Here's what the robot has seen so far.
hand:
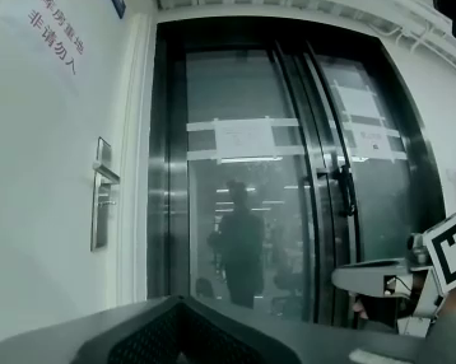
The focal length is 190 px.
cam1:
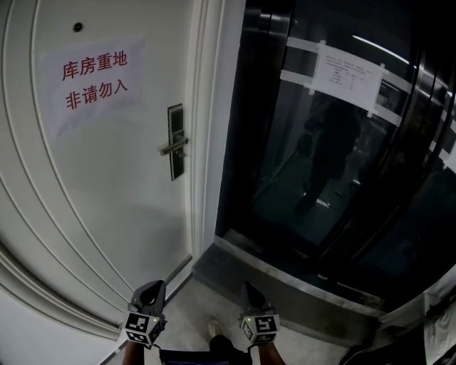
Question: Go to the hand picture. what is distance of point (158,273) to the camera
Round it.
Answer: 79 centimeters

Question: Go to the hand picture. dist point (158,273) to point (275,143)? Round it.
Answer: 91 centimeters

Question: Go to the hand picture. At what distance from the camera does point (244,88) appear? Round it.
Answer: 117 centimeters

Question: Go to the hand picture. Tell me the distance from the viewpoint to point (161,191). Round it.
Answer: 89 centimeters

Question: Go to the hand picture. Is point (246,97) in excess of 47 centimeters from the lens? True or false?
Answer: true

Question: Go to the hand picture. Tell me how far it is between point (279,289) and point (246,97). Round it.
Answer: 108 centimeters

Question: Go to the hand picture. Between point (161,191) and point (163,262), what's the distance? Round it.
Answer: 35 centimeters

